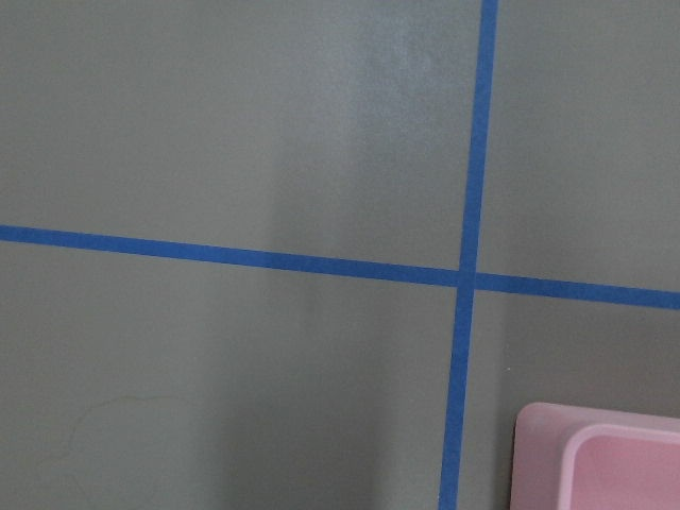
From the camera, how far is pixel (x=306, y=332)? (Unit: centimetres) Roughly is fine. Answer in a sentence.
Seen from the camera, pixel (x=306, y=332) lies at a depth of 30 cm.
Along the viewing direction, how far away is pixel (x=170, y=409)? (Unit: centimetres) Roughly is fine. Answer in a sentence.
The range from the camera to pixel (x=170, y=409) is 30 cm.
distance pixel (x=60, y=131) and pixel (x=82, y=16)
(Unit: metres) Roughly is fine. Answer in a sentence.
The segment joining pixel (x=60, y=131) and pixel (x=82, y=16) has a length of 0.08 m.
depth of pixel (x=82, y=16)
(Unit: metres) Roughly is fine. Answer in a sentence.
Looking through the camera, pixel (x=82, y=16) is about 0.33 m away.
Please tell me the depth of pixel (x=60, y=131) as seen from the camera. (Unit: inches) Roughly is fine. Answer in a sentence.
In this image, the depth of pixel (x=60, y=131) is roughly 13 in.
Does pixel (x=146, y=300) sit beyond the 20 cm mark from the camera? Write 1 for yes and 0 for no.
1
